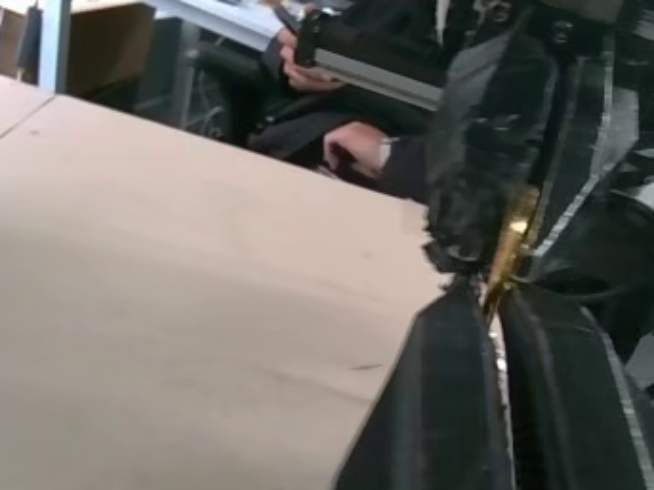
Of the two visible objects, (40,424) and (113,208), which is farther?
(113,208)

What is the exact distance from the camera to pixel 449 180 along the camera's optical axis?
11.1 cm

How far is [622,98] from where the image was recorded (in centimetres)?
14.4

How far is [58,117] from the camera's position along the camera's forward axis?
63.5 cm

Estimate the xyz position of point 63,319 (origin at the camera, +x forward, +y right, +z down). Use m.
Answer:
(0.387, -0.129, 0.037)

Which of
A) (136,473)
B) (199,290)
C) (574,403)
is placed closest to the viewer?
(574,403)

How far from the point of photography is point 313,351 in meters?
0.423

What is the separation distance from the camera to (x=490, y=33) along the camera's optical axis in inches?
5.90

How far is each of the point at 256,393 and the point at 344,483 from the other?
312 mm

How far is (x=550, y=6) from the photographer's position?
0.148 m

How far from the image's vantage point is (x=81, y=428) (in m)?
0.319

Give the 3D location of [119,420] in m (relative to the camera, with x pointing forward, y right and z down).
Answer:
(0.329, -0.088, 0.075)

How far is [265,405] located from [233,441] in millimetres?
34

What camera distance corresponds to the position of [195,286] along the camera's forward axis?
17.84 inches

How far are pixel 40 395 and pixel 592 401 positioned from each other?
0.306 meters

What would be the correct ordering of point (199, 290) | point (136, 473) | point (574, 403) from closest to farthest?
point (574, 403) < point (136, 473) < point (199, 290)

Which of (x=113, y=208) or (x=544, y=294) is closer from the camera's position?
(x=544, y=294)

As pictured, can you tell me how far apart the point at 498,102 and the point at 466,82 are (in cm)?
1.6

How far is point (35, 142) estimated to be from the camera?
577mm

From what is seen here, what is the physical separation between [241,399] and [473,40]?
0.252 meters

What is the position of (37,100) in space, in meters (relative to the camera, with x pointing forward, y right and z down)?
(0.654, -0.237, -0.119)
